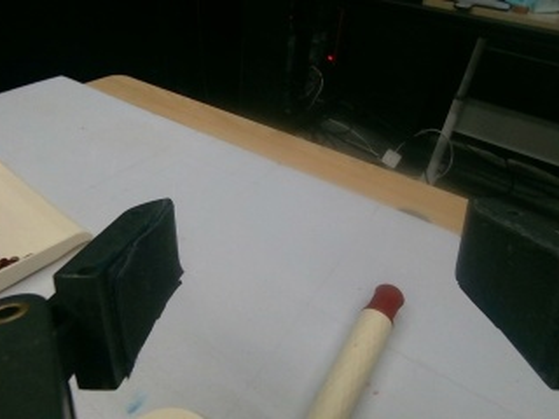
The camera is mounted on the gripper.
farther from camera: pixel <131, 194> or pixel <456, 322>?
pixel <131, 194>
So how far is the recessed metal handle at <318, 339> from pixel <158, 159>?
no recessed metal handle visible
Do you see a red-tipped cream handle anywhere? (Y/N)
Y
